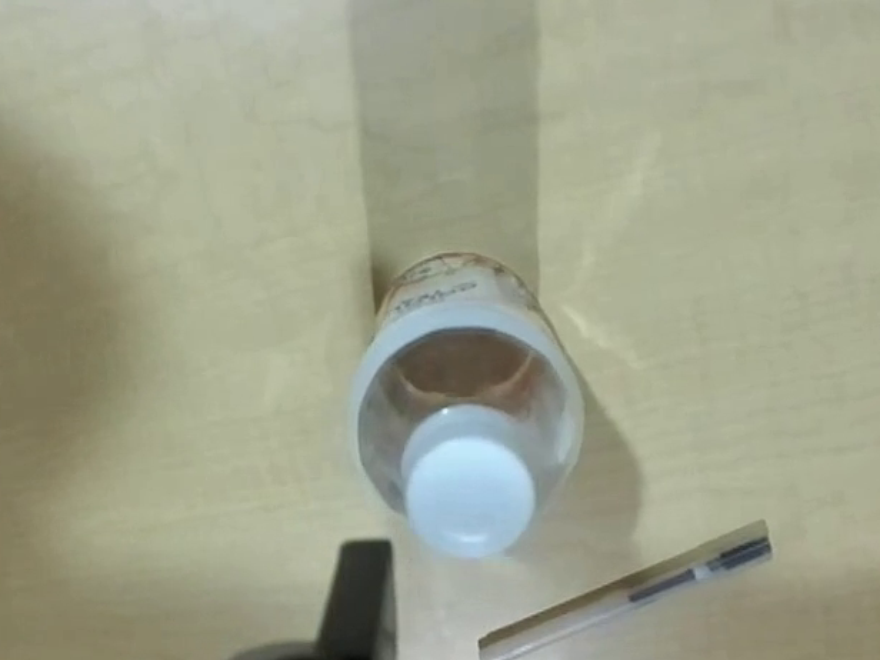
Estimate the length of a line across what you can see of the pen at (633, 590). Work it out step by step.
Real size ≈ 14.1 cm
Opposite edges: (478, 653), (769, 537)
Apparent size = sqrt((769 - 478)^2 + (653 - 537)^2) = 313 px
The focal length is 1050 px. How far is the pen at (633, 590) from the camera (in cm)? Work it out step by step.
Depth = focal length * real size / apparent size = 1050 * 14.1 / 313 = 47.3 cm
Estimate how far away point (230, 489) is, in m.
0.45
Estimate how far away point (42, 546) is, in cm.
45.5
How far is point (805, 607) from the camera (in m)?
0.49
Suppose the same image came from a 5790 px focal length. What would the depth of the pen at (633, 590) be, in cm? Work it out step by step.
Depth = focal length * real size / apparent size = 5790 * 14.1 / 313 = 260.8 cm
